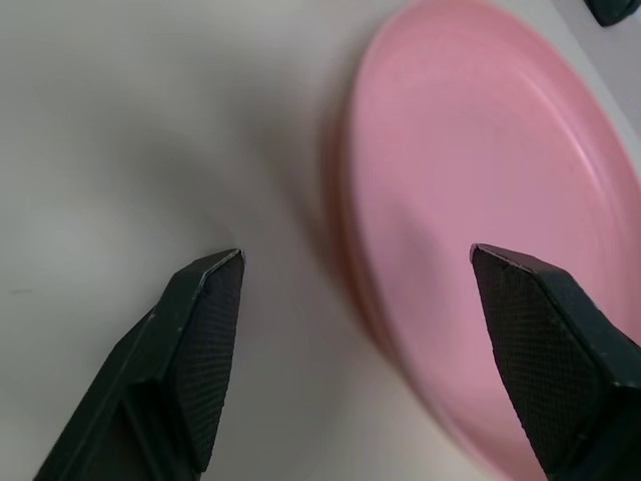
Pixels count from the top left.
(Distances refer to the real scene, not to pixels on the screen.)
Between the spot at pixel x=633, y=184 and the spot at pixel x=554, y=461, what's the distance? Spell it out. Two hundred thirteen millimetres.
please estimate depth for the spot at pixel x=569, y=250
Spell it out. Two hundred three millimetres.
Along the viewing direction, how far away is the spot at pixel x=554, y=461? Spell it out. Sixty-seven millimetres.
Find the distance between the spot at pixel x=284, y=88 and the camera. Spell it out. One hundred thirty-five millimetres.
How much distance separates the camera from the spot at pixel x=633, y=184? Spell it out. Two hundred sixteen millimetres.
The spot at pixel x=542, y=174 or the spot at pixel x=188, y=214: which one is nearer the camera? The spot at pixel x=188, y=214.
